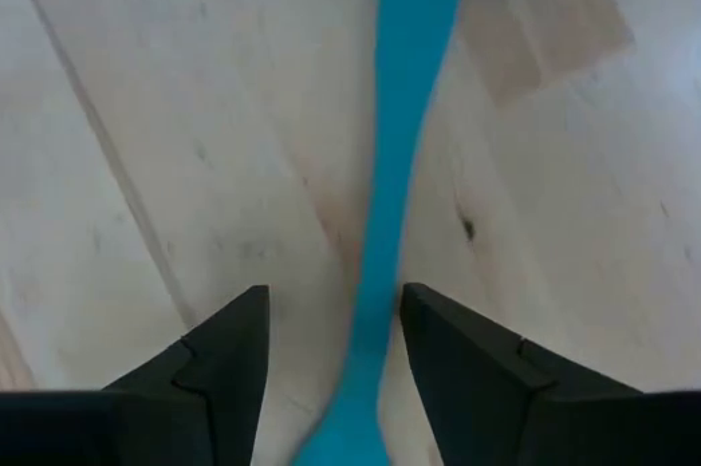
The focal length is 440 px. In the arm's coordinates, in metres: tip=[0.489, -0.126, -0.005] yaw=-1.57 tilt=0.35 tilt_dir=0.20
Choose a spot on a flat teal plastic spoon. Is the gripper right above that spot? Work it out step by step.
Flat teal plastic spoon: pixel (388, 218)
Where the gripper would land: (343, 302)
Error right in the picture ~ 0.011 m
Error up in the picture ~ 0.021 m
Picture right, in the arm's axes = (cos(yaw), sin(yaw)) = (cos(-1.57), sin(-1.57)) = (0.001, -1.000)
Picture up, in the arm's axes = (-sin(yaw), cos(yaw)) = (1.000, 0.001)
Move = error right * picture right + error up * picture up = 0.011 * (0.001, -1.000) + 0.021 * (1.000, 0.001) = (0.021, -0.011) m
Goal = tip + move = (0.489, -0.126) + (0.021, -0.011) = (0.510, -0.137) m
Length of the move = sqrt(0.021**2 + (-0.011)**2) = 0.024 m
Lined up (within 0.02 m)? 0.024 >= 0.02, so no
